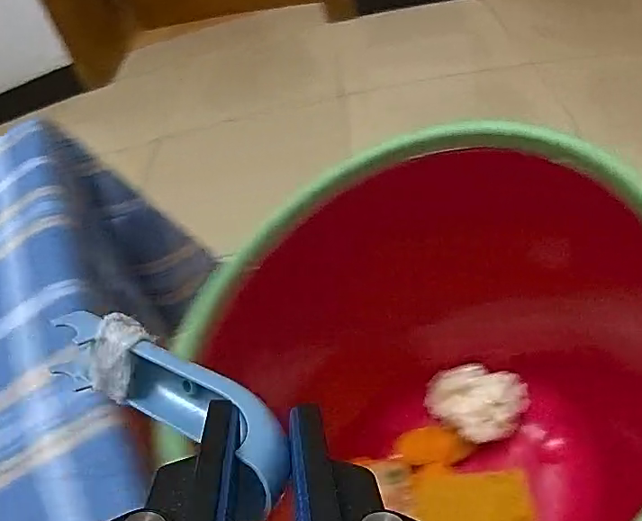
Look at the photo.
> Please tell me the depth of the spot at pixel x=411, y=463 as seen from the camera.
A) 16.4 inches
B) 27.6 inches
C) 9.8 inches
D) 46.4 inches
A) 16.4 inches
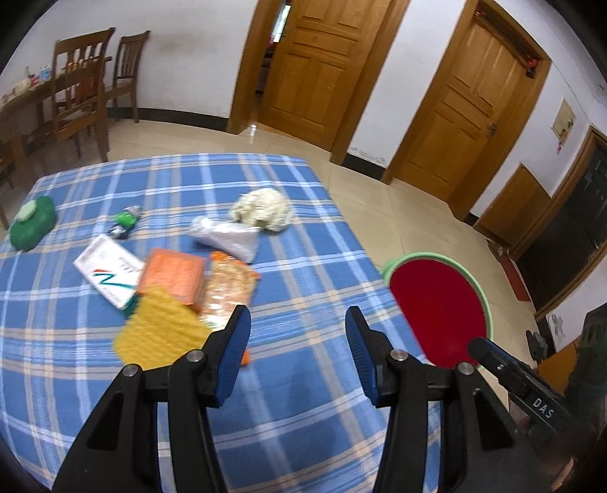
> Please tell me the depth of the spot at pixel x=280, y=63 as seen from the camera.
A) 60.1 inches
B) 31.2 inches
A) 60.1 inches
